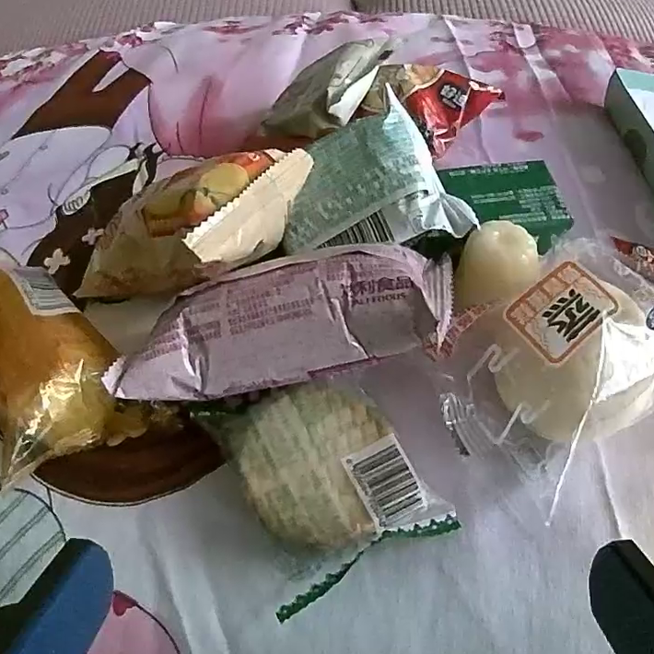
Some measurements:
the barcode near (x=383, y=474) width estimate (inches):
0.7
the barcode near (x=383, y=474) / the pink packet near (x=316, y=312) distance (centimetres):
5.2
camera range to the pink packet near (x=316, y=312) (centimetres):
15.9
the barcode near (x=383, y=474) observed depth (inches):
6.6
